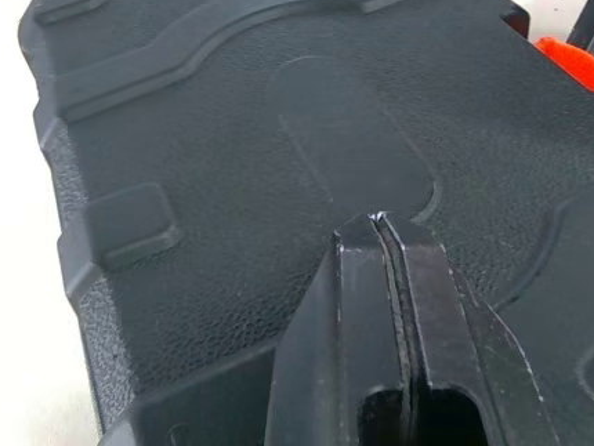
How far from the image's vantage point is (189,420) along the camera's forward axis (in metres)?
0.089

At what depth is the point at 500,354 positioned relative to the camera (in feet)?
0.205

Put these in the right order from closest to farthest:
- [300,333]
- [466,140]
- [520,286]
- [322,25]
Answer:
[300,333] < [520,286] < [466,140] < [322,25]

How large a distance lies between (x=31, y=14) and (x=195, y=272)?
11.9cm

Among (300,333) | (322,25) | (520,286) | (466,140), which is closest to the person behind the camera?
(300,333)

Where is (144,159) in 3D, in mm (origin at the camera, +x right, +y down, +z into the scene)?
(-35, -15, 128)

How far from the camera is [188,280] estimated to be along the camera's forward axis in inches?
4.19

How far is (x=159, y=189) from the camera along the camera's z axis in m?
0.120

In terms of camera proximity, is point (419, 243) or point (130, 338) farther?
point (130, 338)

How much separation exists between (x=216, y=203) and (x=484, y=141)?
0.199ft

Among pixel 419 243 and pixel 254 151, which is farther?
pixel 254 151

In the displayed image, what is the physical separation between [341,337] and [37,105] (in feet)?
0.400

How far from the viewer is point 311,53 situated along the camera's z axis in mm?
142

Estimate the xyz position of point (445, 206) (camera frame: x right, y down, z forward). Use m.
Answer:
(0.030, -0.003, 0.110)

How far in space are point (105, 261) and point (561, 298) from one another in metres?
0.087

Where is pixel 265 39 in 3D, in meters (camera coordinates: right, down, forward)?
(-0.008, -0.050, 0.147)

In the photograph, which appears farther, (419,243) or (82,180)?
(82,180)

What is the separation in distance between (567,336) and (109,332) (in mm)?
82

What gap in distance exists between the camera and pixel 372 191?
114 mm

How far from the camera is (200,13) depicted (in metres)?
0.158

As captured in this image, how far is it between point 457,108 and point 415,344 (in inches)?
3.16

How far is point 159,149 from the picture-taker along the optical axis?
0.129 metres

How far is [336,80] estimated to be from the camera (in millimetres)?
135
